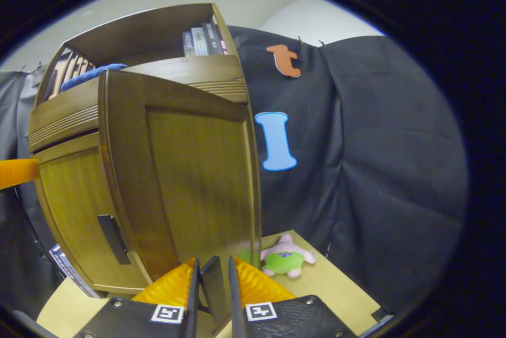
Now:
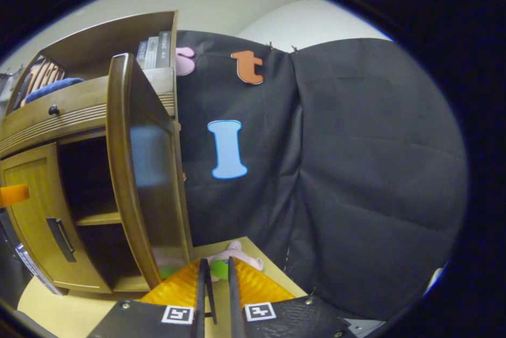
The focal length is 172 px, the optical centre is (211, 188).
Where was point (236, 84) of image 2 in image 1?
[277, 77]
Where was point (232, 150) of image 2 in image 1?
[281, 142]
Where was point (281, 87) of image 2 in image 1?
[319, 80]
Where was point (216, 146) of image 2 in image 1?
[265, 138]
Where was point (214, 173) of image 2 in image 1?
[264, 165]
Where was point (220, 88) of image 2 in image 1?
[263, 81]
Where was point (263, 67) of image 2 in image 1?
[299, 60]
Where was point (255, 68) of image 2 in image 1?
[292, 61]
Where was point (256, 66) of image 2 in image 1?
[292, 60]
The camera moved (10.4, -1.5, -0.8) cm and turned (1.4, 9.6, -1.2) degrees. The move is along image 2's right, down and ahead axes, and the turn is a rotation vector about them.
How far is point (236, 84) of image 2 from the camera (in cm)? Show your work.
Match in image 1: (277, 77)
Lens distortion: too large to triangulate
Depth ≈ 71.4 cm
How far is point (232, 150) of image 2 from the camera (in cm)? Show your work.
Match in image 1: (281, 142)
Lens distortion: too large to triangulate
Depth ≈ 79.2 cm
